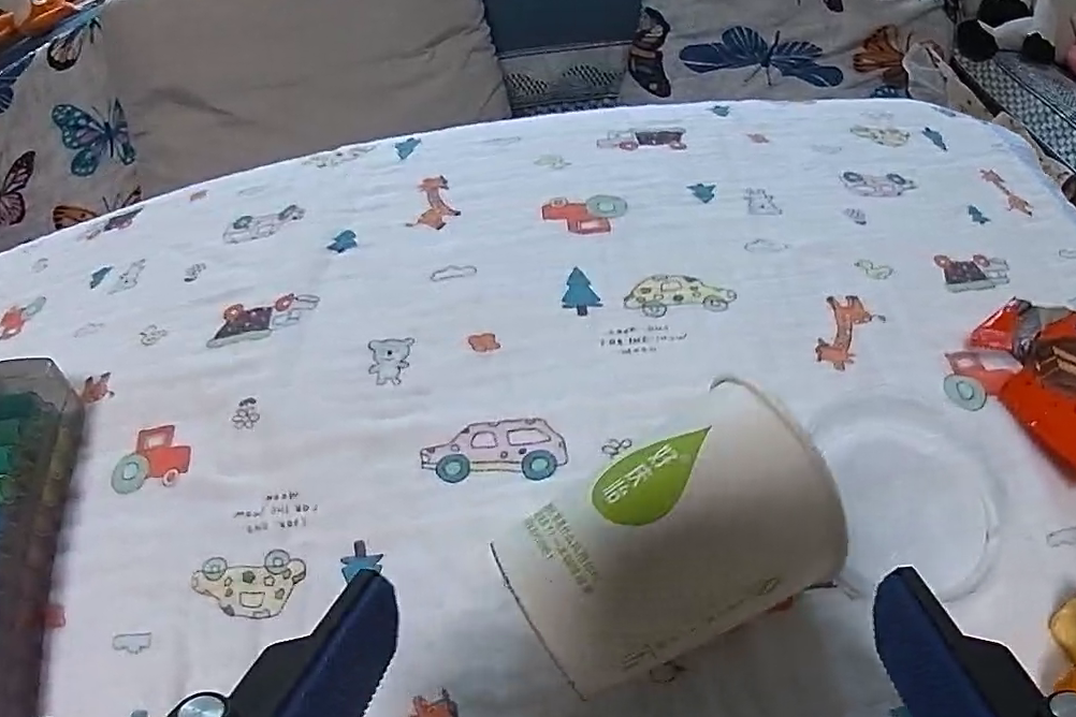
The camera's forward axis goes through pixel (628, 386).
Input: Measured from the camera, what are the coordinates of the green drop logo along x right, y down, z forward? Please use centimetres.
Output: [0.3, 2.2, 16.7]
